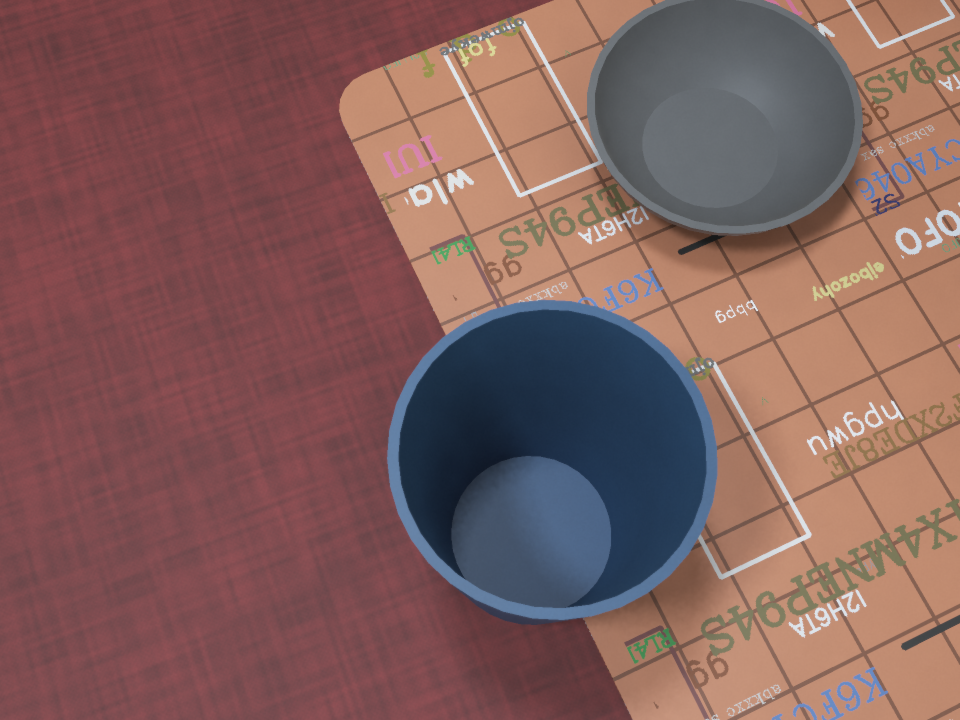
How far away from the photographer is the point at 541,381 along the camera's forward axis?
0.388 m

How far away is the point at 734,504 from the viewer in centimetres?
44.3

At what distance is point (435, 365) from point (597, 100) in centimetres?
16.7

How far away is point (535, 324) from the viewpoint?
35.4cm

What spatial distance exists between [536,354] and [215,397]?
14.3cm

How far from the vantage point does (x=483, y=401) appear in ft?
1.279

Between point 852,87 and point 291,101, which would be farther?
point 291,101

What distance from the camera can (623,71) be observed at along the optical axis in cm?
48.0

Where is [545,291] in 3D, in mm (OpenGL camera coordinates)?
(25, 26, -469)

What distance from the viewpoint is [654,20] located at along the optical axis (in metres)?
0.477

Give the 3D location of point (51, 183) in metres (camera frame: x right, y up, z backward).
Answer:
(-0.168, 0.069, -0.483)

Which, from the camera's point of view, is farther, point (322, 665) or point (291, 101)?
point (291, 101)

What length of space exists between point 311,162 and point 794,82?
19.3cm

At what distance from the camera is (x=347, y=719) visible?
417 millimetres

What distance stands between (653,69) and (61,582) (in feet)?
0.968

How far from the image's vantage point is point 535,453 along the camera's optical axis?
17.36 inches

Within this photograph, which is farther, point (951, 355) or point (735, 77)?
point (735, 77)
